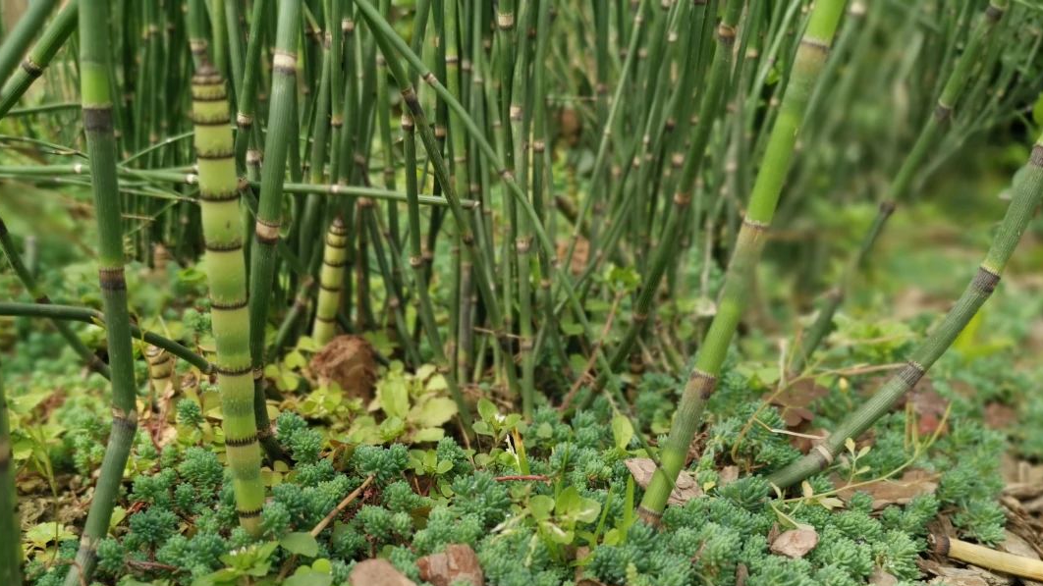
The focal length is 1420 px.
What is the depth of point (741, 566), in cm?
60.6
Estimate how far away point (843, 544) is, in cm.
61.1
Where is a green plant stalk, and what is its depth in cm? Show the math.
Position in the image: (228, 291)
Opposite edges: (205, 64), (254, 535)
Span in the image = √((254 - 205)² + (535 - 64)²) = 474 px
Actual span ≈ 17.3 cm
Depth = focal length · actual span / span in the image = 1420 · 17.3 / 474 = 51.8 cm
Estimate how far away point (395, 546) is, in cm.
59.8
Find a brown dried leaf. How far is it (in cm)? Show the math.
Position in the image: (899, 488)
Opposite edges: (852, 489), (934, 480)
Span in the image = √((934 - 852)² + (489 - 480)²) = 82 px
Actual span ≈ 4.0 cm
Depth = focal length · actual span / span in the image = 1420 · 4.0 / 82 = 69.3 cm
